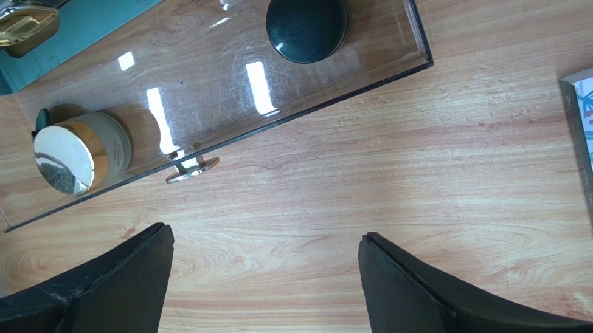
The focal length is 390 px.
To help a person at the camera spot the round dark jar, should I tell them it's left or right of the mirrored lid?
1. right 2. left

1.

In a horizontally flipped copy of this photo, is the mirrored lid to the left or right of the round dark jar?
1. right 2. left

1.

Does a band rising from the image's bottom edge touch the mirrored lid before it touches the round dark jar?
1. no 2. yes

2.

